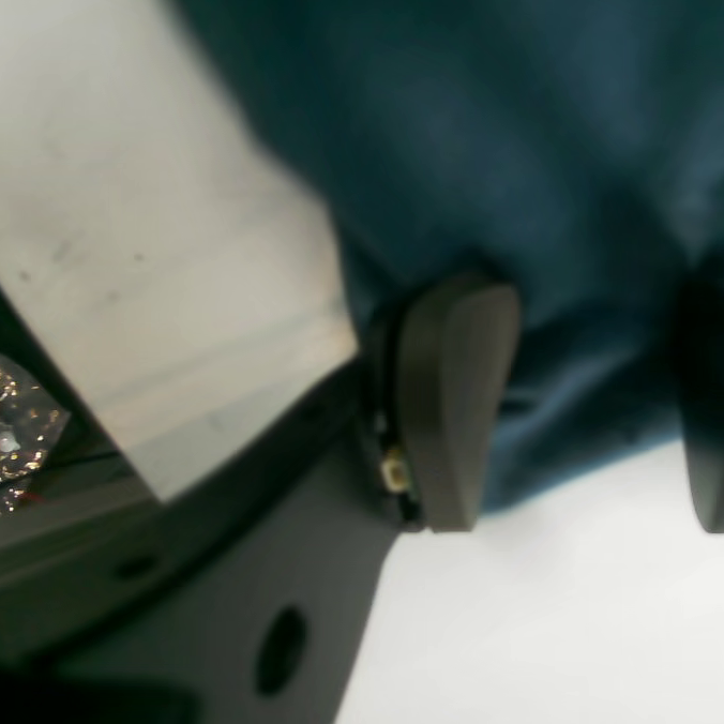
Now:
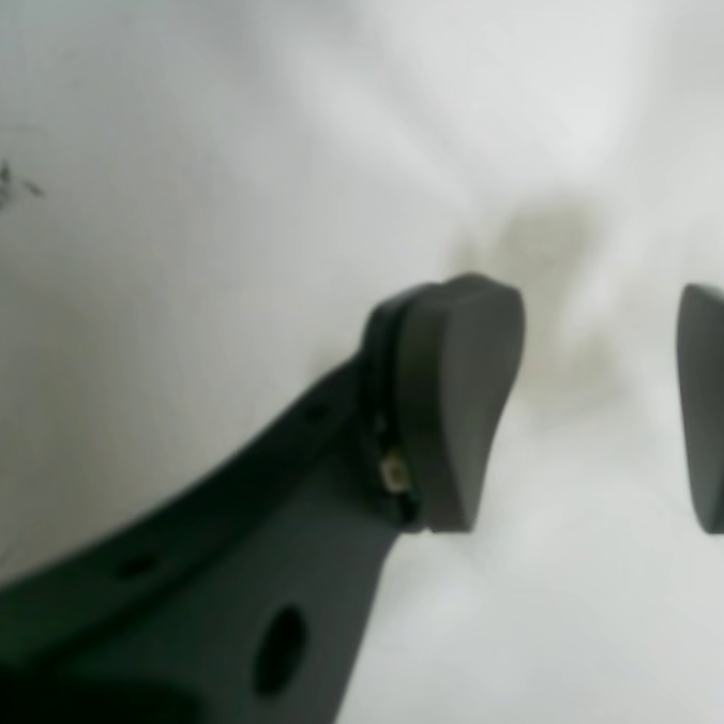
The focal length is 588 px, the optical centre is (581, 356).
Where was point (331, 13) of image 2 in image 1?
out of view
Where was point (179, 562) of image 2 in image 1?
on the gripper
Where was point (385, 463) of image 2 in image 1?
on the gripper
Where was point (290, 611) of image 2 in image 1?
on the gripper
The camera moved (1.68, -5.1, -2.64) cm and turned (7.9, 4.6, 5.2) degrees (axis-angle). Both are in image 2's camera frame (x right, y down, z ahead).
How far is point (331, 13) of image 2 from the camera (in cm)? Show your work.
Same point in image 1: out of view, so can't triangulate
Estimated depth ≈ 16.1 cm
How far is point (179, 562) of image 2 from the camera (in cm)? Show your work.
Same point in image 1: it moves with the camera, so can't triangulate
Estimated depth ≈ 5.5 cm
